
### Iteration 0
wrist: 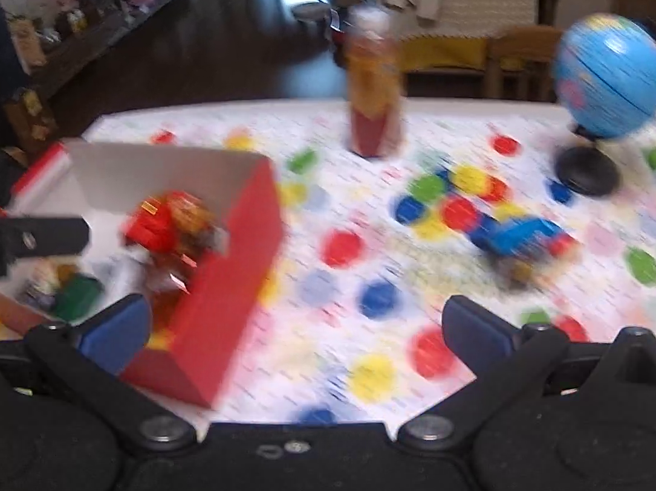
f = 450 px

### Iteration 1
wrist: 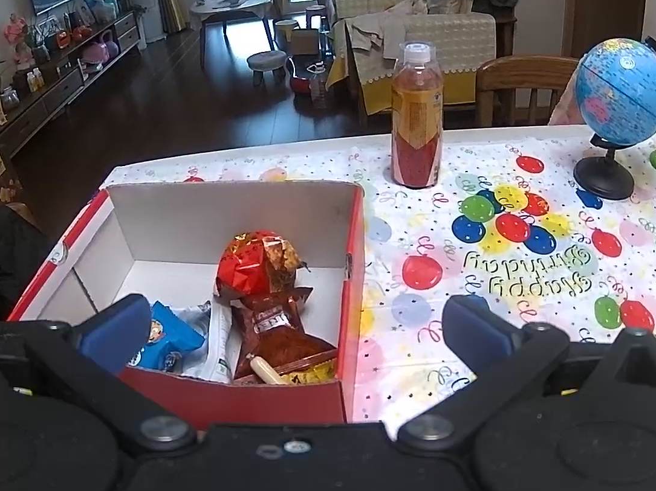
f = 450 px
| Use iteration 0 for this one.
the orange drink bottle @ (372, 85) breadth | 2.6 inches |
